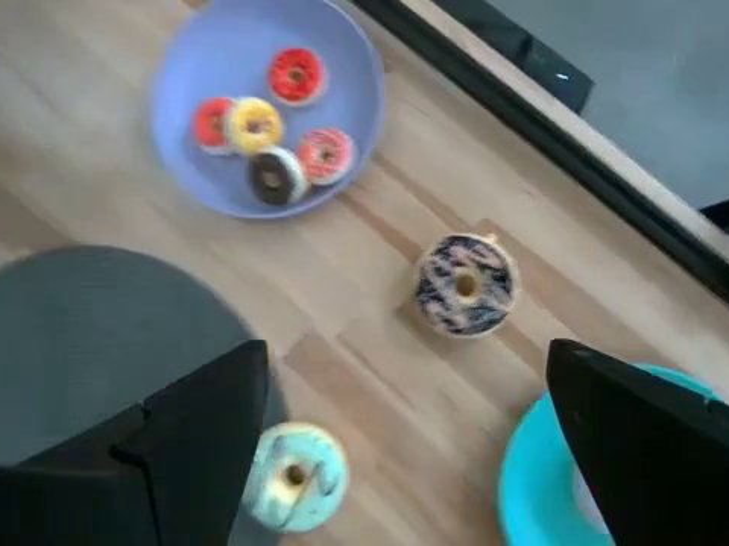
1. Facing the same way as the lens, would the lavender plate @ (240, 31) be off to your left or right?
left
2. If the camera rolled a full turn around its lens axis, which side of the image would the lavender plate @ (240, 31) be on, right or left?
left
